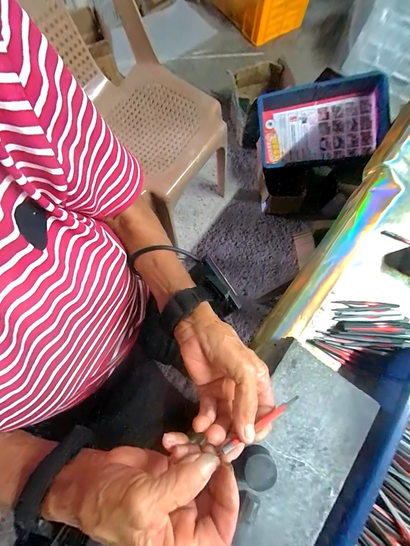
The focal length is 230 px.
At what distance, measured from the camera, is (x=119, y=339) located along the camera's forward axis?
309 mm

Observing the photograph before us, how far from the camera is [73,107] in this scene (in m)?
0.174

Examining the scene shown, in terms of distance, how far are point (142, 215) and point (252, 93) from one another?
3.418 ft

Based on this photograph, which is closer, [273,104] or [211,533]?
[211,533]

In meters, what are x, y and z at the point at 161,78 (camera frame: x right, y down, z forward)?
(-0.121, -0.541, 0.629)

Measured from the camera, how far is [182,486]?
0.500 feet

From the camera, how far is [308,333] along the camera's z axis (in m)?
0.369

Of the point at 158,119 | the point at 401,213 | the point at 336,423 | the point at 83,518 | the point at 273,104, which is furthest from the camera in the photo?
the point at 273,104

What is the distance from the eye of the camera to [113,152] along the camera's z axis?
0.736 ft

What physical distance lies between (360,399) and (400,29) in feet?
4.444

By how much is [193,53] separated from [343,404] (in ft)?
4.808

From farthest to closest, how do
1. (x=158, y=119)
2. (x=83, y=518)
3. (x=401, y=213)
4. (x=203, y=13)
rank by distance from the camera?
(x=203, y=13), (x=158, y=119), (x=401, y=213), (x=83, y=518)

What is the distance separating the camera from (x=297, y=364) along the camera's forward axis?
304 millimetres

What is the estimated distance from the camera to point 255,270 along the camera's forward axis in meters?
0.941

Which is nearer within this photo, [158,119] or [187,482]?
[187,482]

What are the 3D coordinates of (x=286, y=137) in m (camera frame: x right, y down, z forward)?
(0.312, -0.521, 0.868)

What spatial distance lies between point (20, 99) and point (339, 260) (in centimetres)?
44.9

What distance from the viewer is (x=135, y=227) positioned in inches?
10.57

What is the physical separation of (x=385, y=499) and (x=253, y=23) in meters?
1.609

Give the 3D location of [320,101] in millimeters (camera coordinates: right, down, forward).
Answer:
(416, -619, 816)

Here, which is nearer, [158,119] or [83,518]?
[83,518]

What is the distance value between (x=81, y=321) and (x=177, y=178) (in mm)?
450

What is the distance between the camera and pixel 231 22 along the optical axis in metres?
1.157
